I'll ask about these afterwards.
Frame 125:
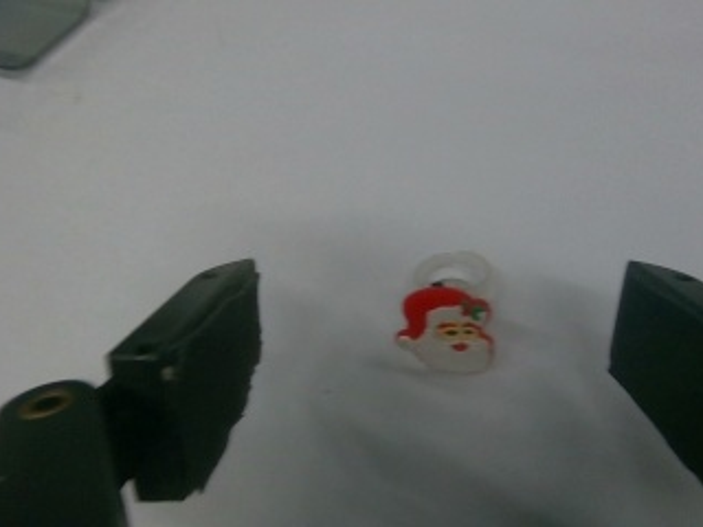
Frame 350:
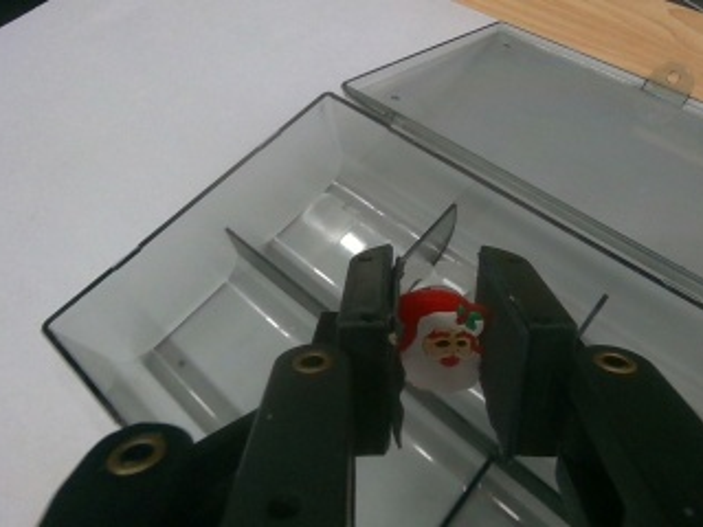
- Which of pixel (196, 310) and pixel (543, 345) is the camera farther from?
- It would be pixel (196, 310).
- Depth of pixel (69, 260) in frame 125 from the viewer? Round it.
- Depth: 15 centimetres.
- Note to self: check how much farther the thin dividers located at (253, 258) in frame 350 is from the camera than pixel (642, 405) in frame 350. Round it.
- 12 centimetres farther.
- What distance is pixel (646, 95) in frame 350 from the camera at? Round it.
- Pixel (646, 95) in frame 350 sits about 22 centimetres away.
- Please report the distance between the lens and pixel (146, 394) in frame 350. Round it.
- The camera is 18 centimetres from pixel (146, 394) in frame 350.
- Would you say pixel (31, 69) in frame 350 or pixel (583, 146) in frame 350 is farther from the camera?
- My answer is pixel (31, 69) in frame 350.
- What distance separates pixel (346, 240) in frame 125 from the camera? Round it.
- I'd say 15 centimetres.
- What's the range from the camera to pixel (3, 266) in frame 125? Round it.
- About 15 centimetres from the camera.
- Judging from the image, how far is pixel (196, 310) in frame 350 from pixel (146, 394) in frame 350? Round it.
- Approximately 3 centimetres.
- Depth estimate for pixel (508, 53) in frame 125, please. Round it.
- Its depth is about 18 centimetres.
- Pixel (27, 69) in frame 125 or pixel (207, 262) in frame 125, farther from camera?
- The more distant is pixel (27, 69) in frame 125.
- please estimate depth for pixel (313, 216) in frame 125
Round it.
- Close to 15 centimetres.
